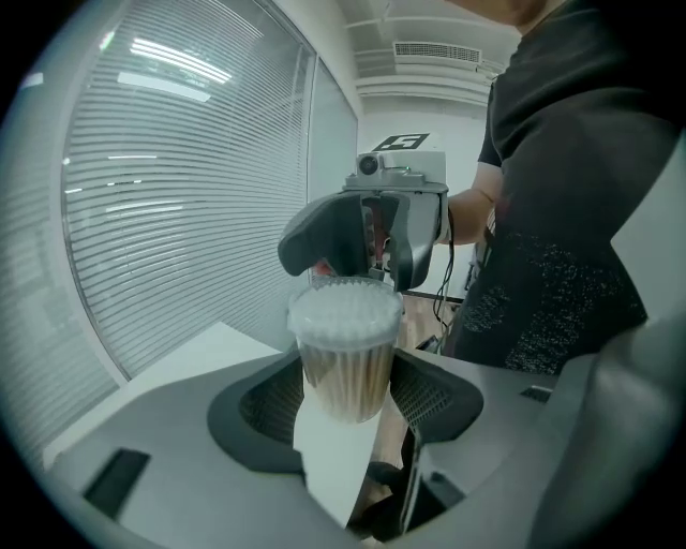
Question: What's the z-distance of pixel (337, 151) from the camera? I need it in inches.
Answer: About 48 in.

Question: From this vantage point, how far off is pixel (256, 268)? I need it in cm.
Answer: About 68 cm.

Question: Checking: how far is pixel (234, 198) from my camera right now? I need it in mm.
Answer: About 512 mm.

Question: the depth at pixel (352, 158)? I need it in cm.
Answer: About 156 cm.

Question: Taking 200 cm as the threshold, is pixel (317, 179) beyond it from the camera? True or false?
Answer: False.

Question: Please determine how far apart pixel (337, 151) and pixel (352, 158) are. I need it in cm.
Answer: About 43 cm.

